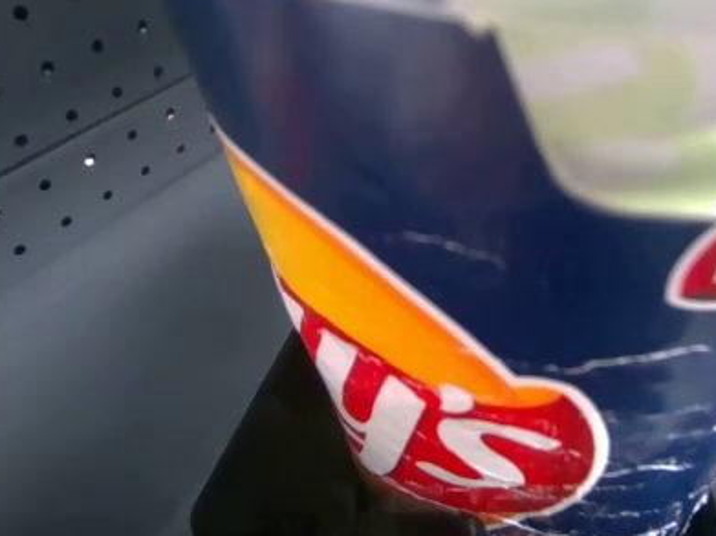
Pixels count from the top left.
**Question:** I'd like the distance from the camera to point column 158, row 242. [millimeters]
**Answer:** 312 mm

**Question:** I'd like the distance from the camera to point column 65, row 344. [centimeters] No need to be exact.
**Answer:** 28 cm

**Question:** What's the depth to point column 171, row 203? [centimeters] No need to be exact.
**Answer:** 32 cm

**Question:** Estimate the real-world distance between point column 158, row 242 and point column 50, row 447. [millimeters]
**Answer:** 104 mm

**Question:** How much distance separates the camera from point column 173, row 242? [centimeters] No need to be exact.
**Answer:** 31 cm

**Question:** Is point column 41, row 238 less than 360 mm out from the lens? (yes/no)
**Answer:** yes

